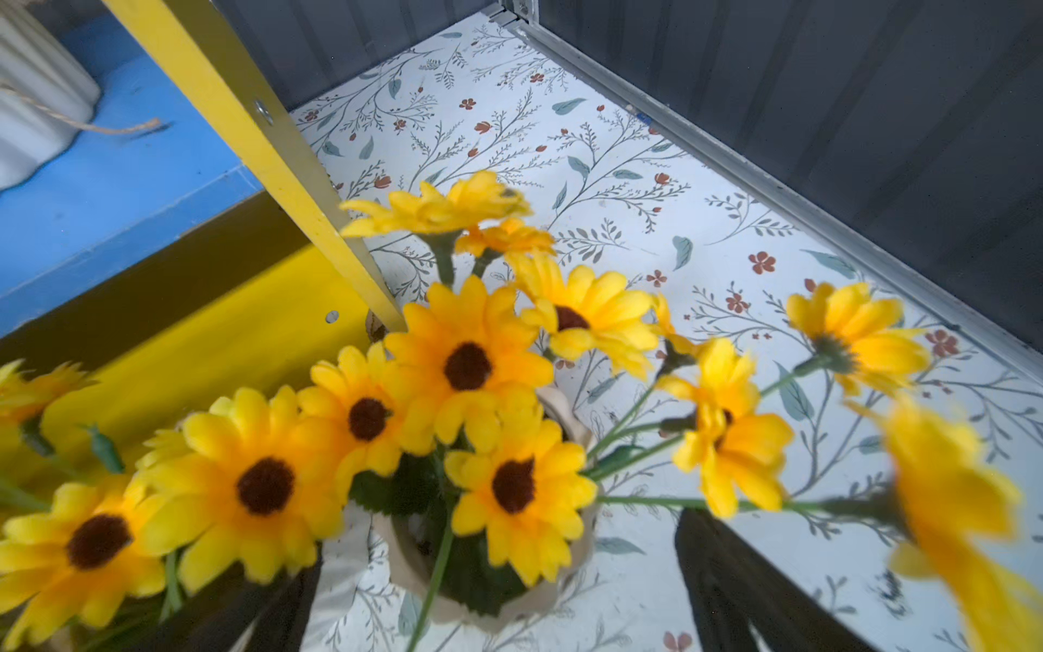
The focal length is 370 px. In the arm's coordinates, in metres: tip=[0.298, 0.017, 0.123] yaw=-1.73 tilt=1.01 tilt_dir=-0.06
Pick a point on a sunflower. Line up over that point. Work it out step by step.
Sunflower: pixel (77, 562)
Where the gripper would land: (508, 528)
Gap right in the image ≈ -0.111 m
Gap up in the image ≈ -0.008 m
Image right, in the arm's axes = (cos(yaw), sin(yaw)) = (cos(-1.73), sin(-1.73)) = (-0.159, -0.987)
Image up, in the arm's axes = (-sin(yaw), cos(yaw)) = (0.987, -0.159)
Move = gap right × image right + gap up × image up = -0.111 × (-0.159, -0.987) + (-0.008) × (0.987, -0.159) = (0.010, 0.111) m
New position = tip + move = (0.298, 0.017) + (0.010, 0.111) = (0.308, 0.128) m
Length of the move = √(0.010² + 0.111²) = 0.111 m
Already lined up (within 0.02 m)? 0.111 ≥ 0.02, so no
